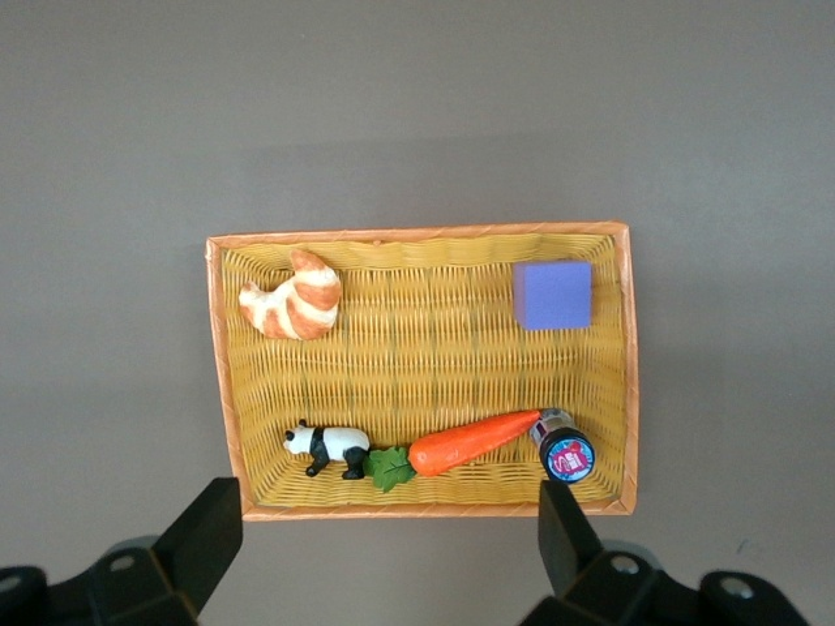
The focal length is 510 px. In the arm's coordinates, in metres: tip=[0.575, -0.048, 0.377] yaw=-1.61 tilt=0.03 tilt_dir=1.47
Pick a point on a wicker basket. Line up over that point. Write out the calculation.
Wicker basket: at (427, 352)
Spot straight below the gripper: (423, 346)
Gap right in the picture ~ 0.004 m
Gap up in the picture ~ -0.007 m
Picture right, in the arm's axes = (cos(yaw), sin(yaw)) = (cos(-1.61), sin(-1.61)) = (-0.039, -0.999)
Picture up, in the arm's axes = (-sin(yaw), cos(yaw)) = (0.999, -0.039)
Move = gap right * picture right + gap up * picture up = 0.004 * (-0.039, -0.999) + (-0.007) * (0.999, -0.039) = (-0.007, -0.004) m
Target = tip + move = (0.575, -0.048) + (-0.007, -0.004) = (0.568, -0.052) m
Length of the move = sqrt((-0.007)**2 + (-0.004)**2) = 0.008 m
Already lined up (within 0.02 m)? 0.008 < 0.02, so yes
